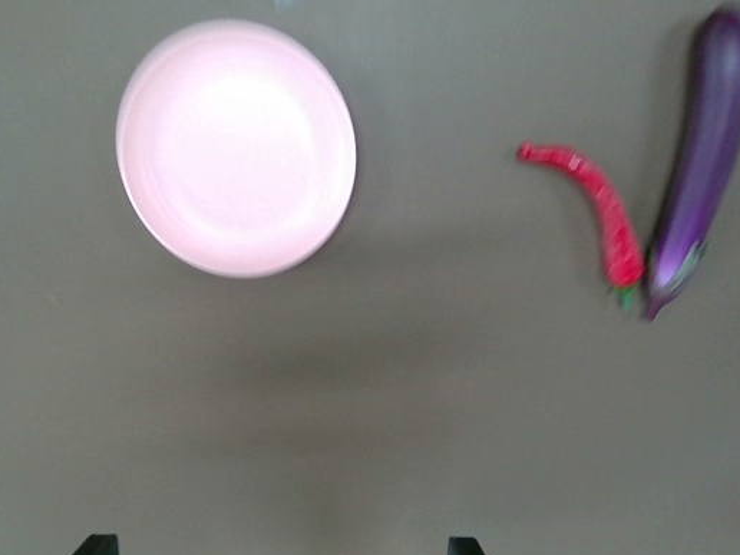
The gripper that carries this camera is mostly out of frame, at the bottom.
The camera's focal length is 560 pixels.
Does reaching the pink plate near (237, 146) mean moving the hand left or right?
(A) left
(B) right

A

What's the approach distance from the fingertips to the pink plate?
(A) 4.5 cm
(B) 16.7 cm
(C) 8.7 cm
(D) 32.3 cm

D

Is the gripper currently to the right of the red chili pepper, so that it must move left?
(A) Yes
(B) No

B

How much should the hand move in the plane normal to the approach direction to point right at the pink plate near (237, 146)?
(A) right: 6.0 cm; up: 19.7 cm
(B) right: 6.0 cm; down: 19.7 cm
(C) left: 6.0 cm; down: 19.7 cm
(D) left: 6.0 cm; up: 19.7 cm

D

